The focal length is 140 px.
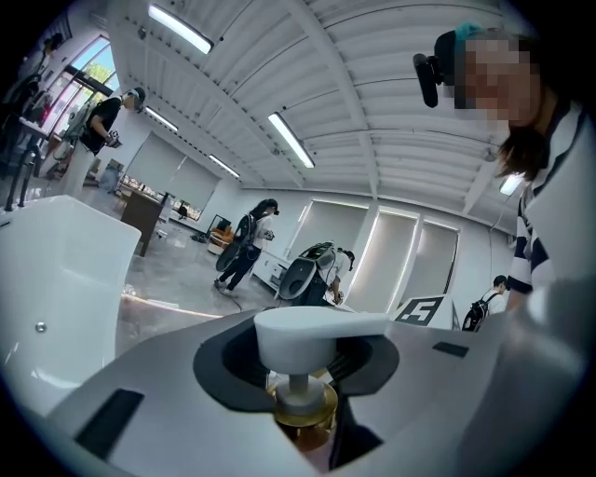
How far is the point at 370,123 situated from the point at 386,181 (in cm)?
119.6

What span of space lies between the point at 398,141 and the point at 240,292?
10.986ft

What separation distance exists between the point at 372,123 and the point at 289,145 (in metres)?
1.685

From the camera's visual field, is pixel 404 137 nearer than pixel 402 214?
Yes

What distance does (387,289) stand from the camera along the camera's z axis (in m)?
2.156

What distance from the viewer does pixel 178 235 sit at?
10.873 ft

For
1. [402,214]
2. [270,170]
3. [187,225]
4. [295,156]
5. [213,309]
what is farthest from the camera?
[187,225]

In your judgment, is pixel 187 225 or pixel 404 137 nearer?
pixel 404 137

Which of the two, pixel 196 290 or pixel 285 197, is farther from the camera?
pixel 285 197

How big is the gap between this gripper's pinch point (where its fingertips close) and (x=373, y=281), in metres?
2.741

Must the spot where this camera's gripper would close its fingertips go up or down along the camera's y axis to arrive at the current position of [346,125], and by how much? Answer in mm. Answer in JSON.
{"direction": "up", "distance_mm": 1674}

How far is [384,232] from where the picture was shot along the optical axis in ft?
8.190

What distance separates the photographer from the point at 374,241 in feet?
8.340

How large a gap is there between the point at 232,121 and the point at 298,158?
5.608 feet

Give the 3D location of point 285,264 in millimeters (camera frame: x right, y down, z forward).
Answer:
(-198, 491, 2763)

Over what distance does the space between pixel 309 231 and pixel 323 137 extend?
211.0cm

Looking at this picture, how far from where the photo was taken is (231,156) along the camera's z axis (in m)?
3.747

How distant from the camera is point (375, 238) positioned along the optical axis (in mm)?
2553

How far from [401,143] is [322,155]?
140.9 centimetres

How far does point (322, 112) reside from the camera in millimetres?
1567

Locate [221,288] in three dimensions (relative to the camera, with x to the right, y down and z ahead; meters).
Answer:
(-1.121, 0.740, 1.924)

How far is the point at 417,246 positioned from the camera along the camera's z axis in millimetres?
2025

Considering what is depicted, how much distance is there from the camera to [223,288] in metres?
1.939

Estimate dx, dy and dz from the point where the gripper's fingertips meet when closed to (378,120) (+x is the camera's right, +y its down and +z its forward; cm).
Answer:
(107.4, -160.3, 123.6)

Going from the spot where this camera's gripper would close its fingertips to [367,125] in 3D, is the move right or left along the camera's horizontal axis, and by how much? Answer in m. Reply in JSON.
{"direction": "right", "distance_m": 0.972}

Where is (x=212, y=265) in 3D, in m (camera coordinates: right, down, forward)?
(-1.742, 0.560, 2.700)

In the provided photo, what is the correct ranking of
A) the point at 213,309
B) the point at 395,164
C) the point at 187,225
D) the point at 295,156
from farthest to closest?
the point at 187,225, the point at 295,156, the point at 395,164, the point at 213,309
